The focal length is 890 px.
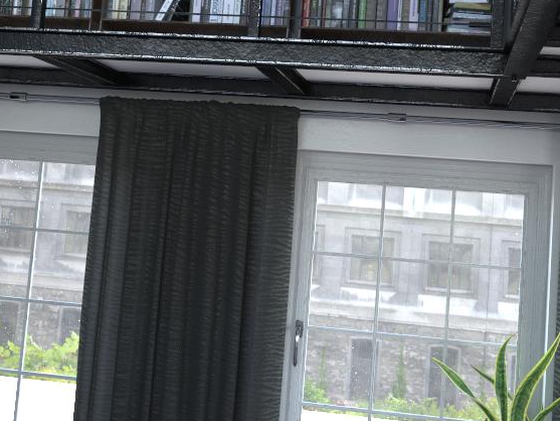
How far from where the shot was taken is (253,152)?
157 inches

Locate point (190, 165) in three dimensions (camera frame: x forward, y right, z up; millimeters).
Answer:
(4018, -402, 202)

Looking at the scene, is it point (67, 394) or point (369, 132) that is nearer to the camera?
point (369, 132)

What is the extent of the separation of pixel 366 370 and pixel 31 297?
166cm

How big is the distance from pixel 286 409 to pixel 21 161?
1.76 m

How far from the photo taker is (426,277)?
408 cm

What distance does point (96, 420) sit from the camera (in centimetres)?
407

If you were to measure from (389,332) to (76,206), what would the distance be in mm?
1619

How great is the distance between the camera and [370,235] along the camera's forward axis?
4129 millimetres

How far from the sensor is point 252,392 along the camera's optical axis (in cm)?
394

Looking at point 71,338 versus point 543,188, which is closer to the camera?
point 543,188

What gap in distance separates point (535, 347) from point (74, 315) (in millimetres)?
2152

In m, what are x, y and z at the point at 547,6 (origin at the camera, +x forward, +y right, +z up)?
(1.98, 0.61, 0.46)

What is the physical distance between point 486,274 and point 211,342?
4.13ft

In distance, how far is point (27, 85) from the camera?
4.30 m

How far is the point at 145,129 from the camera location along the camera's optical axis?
160 inches

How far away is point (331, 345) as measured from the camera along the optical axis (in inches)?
164

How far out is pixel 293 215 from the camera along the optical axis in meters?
4.00

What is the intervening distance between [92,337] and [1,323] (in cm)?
61

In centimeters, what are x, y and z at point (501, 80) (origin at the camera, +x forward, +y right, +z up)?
(313, 79, 46)

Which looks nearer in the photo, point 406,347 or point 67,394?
point 406,347
